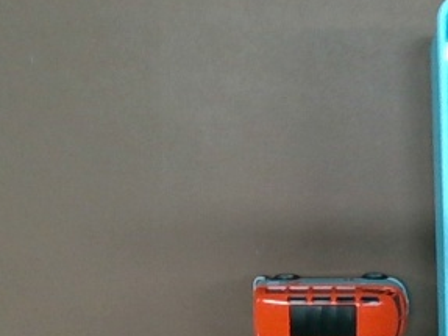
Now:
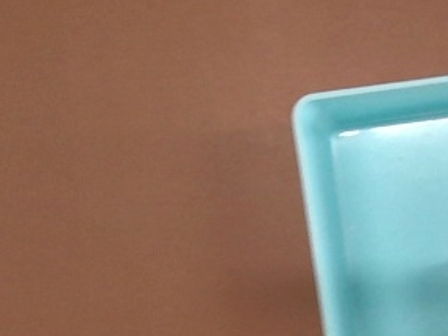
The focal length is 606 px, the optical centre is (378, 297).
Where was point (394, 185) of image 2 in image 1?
out of view
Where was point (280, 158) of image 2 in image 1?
[378, 65]
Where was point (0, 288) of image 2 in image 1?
[57, 183]
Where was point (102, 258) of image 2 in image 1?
[175, 158]
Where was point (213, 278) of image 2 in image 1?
[295, 188]
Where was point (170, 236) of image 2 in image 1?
[253, 140]
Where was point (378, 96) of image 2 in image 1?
out of view
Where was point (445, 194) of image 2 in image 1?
out of view
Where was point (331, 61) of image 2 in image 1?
out of view
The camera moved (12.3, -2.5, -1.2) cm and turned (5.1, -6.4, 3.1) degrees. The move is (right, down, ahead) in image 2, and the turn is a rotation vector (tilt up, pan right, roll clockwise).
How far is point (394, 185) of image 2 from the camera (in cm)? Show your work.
Same point in image 1: out of view, so can't triangulate
Depth by eye ≈ 48.6 cm
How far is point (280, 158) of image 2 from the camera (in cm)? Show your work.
Same point in image 1: (378, 65)
Lens distortion: small
Without the rotation = (378, 65) rotated by (-5.1, 6.4, -3.1) degrees = (434, 123)
Shift in x = 434 - 280 = 154 px
Pixels from centre = 434 - 378 = 56 px
Depth = (focal length * move right - pixels from centre * move ahead) / shift = (606 * 12.3 - 56 * (-1.2)) / 154 = (7453.8 - (-67.2)) / 154 = 7521 / 154 = 48.8 cm
